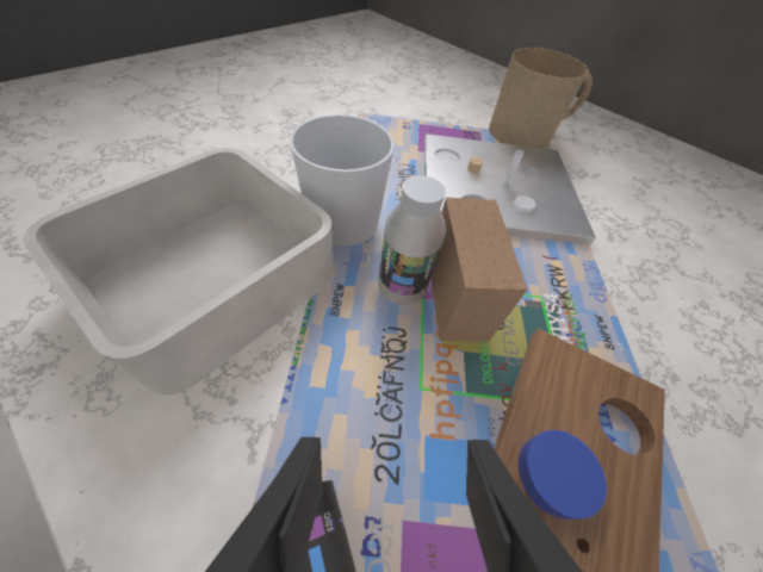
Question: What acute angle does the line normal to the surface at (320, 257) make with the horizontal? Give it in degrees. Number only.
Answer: 0

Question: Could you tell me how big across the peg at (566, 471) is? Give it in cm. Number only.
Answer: 4.8

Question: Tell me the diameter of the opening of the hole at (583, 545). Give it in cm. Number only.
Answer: 0.7

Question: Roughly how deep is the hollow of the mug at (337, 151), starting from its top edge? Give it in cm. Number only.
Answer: 9.1

